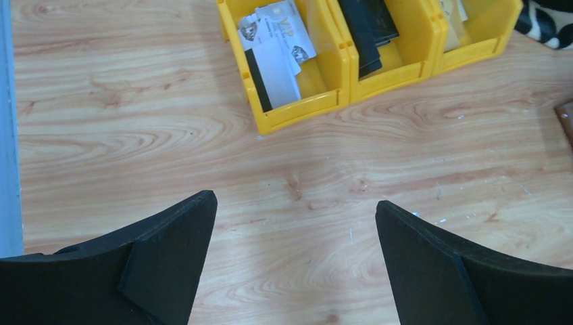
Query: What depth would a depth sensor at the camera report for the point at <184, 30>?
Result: Somewhere near 383 millimetres.
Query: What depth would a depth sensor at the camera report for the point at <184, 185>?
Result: Somewhere near 360 millimetres.
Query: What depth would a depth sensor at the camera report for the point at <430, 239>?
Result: Somewhere near 93 millimetres.
